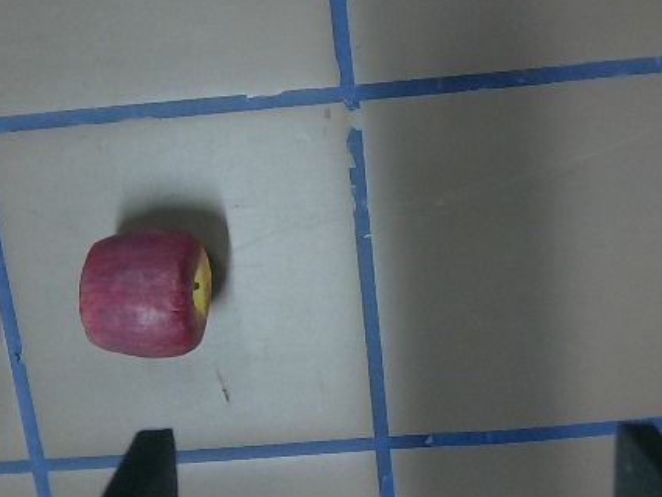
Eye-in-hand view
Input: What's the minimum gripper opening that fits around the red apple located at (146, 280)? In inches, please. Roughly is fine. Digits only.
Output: 3
